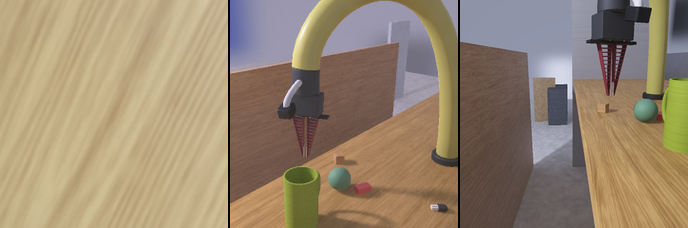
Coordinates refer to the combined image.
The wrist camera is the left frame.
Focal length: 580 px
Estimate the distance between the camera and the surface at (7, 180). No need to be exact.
Roughly 209 mm
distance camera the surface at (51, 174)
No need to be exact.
Roughly 210 mm
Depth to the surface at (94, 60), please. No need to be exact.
Roughly 205 mm
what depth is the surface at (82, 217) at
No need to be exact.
Roughly 213 mm
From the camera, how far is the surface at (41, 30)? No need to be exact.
Roughly 202 mm
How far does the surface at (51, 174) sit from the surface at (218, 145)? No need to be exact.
Roughly 61 mm
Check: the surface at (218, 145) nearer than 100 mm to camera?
No
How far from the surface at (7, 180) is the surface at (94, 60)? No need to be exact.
Roughly 54 mm
